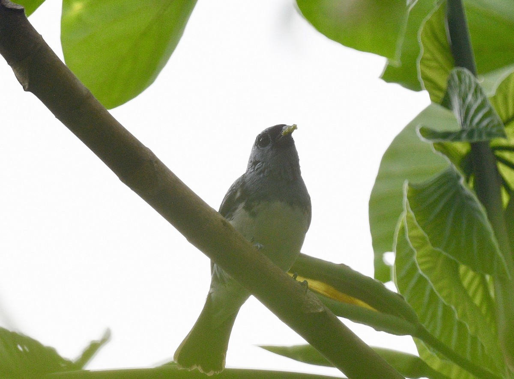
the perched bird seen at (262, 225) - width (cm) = 4.5
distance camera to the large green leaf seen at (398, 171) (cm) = 35.4
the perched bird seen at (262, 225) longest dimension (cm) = 13.4
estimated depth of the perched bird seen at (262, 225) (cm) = 37.1
